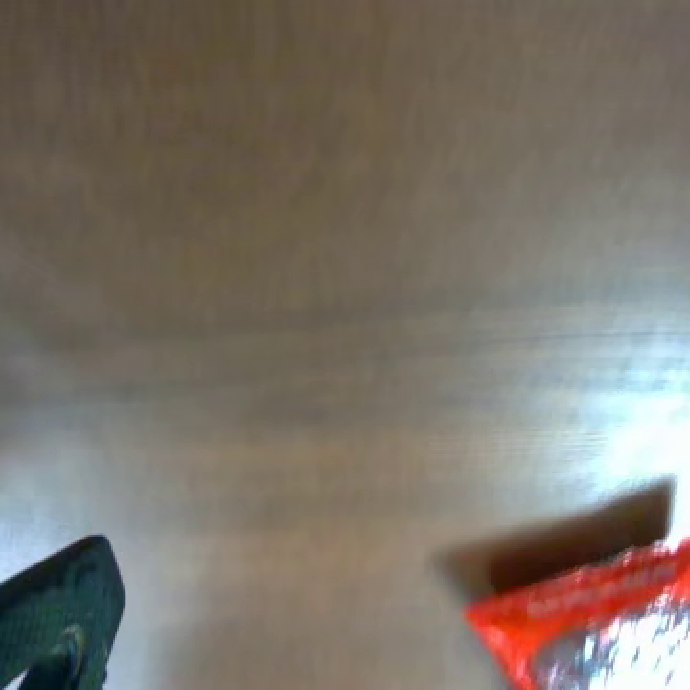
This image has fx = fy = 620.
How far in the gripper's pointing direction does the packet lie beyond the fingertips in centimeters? about 11.4 cm
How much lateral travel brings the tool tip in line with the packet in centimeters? right 7.4 cm
